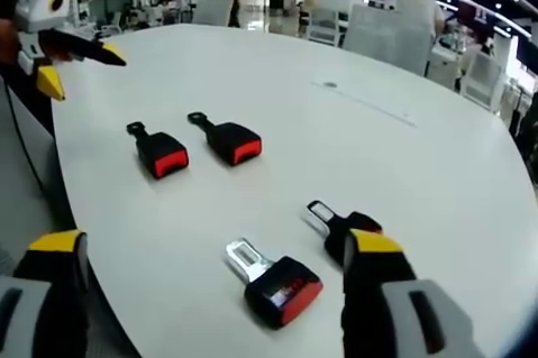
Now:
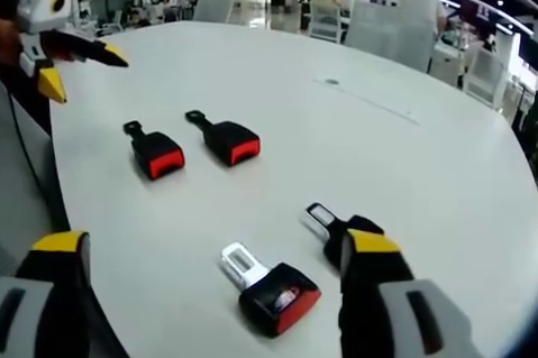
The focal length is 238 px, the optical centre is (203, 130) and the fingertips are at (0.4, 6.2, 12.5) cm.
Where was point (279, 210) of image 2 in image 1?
[280, 208]
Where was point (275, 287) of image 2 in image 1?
[279, 280]
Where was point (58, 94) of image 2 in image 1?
[57, 92]
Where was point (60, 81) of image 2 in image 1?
[58, 79]
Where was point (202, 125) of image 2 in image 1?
[204, 126]
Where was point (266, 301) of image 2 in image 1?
[271, 293]
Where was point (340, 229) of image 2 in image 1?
[341, 227]
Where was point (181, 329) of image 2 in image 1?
[188, 323]
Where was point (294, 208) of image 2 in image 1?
[295, 205]
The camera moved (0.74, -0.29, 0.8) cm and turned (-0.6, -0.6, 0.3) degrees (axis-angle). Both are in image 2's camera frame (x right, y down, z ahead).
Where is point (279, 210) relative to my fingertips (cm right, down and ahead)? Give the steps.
Same point in image 1: (280, 208)
Lens distortion: small
Without the rotation = (280, 208) rotated by (0.6, 0.6, -0.3) degrees = (283, 205)
Disparity in y = 205 − 210 = -5 px, too small to triangulate
Depth ≈ 23.0 cm
Right of the camera ≈ 7.9 cm
Down from the camera ≈ 8.3 cm
Offset = (right, down, depth) − fingertips = (7.9, 8.3, 23.0) − (0.4, 6.2, 12.5) = (7.5, 2.1, 10.5) cm
If I closed now, would that point be between the fingertips? no
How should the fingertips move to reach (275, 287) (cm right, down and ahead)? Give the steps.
Same point in image 1: (279, 280)
Lens distortion: too large to triangulate
Depth ≈ 13.6 cm
Right of the camera ≈ 5.1 cm
Down from the camera ≈ 11.2 cm
Offset = (right, down, depth) − fingertips = (5.1, 11.2, 13.6) − (0.4, 6.2, 12.5) = (4.7, 5.0, 1.1) cm
If I closed now, would that point be between the fingertips? no
